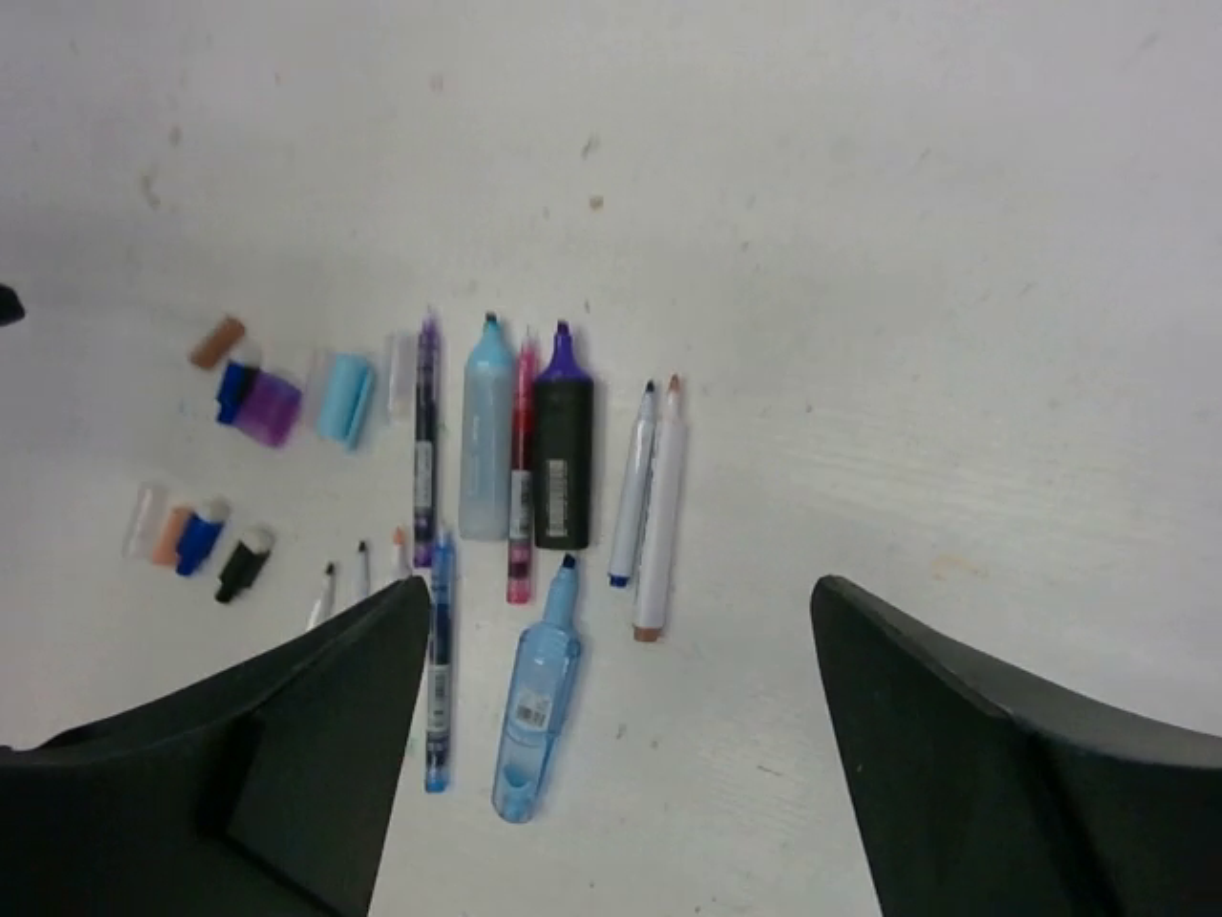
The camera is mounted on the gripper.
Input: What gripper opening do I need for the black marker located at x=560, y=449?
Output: ~1.0 inches
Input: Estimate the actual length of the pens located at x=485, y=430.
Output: ~4.0 inches
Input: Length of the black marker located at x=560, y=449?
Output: ~3.9 inches
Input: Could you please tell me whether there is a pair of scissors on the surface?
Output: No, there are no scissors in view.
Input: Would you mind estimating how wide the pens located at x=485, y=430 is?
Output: ~0.8 inches
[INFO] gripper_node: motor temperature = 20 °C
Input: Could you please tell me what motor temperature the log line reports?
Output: 20 °C
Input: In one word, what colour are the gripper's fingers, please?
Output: Black
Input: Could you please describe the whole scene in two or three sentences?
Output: Several uncapped pens, markers and highlighters lie on a pale, slightly marked surface, with a scattering of loose caps to their left. Two dark gripper fingers reach in from the bottom corners of the view.
